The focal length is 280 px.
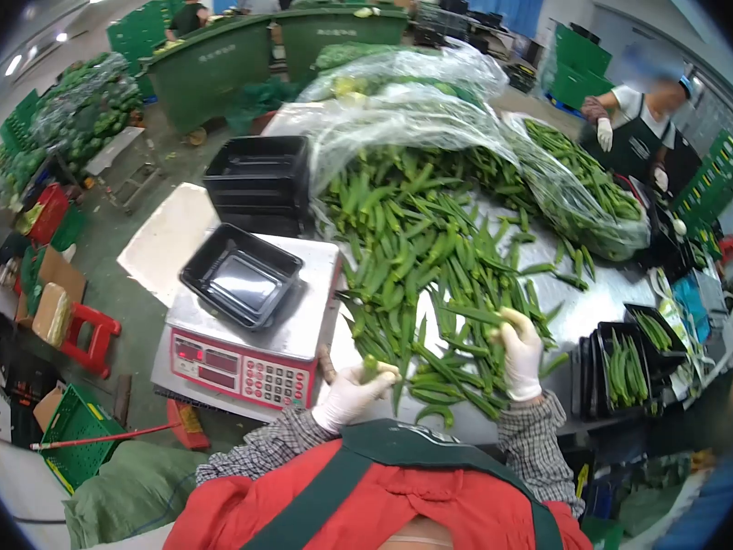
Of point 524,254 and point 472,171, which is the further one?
point 472,171

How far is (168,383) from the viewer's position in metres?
0.450

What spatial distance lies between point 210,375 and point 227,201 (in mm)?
353

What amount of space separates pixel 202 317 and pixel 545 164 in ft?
3.021

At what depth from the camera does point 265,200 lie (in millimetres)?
522

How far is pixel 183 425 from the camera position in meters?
1.035

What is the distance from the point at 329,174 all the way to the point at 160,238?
72.3 centimetres

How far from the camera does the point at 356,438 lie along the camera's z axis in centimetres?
24.0

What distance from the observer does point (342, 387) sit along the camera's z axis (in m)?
0.350

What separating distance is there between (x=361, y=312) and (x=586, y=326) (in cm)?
60.4

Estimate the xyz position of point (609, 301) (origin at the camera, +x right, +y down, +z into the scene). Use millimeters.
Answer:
(743, 78, 616)

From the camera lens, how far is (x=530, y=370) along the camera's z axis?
0.326 metres

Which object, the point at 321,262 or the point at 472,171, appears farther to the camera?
the point at 472,171

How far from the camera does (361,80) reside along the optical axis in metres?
1.482

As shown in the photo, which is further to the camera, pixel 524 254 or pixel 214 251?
pixel 524 254

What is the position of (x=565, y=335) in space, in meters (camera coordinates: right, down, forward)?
(0.498, 0.150, 0.560)

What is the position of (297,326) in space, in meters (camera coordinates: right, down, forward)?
(-0.110, 0.082, 0.438)

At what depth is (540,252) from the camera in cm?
67.3

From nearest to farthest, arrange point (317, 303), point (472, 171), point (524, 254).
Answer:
point (317, 303)
point (524, 254)
point (472, 171)

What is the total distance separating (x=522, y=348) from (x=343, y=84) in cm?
180.6

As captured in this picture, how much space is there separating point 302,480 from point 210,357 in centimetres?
34.8

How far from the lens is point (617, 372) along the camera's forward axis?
0.348 meters

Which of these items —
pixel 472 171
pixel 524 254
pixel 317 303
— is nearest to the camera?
pixel 317 303
